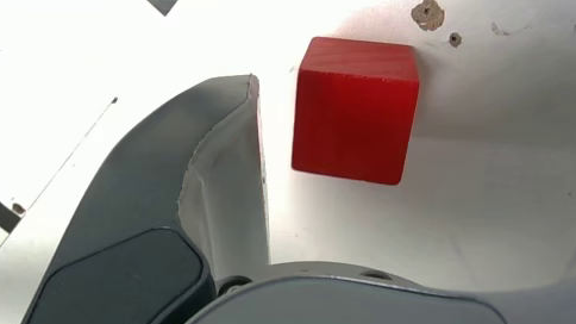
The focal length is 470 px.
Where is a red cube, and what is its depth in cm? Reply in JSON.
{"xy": [356, 108], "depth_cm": 15.5}
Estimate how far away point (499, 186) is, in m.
0.20
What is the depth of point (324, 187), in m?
0.22
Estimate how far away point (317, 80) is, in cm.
15.5
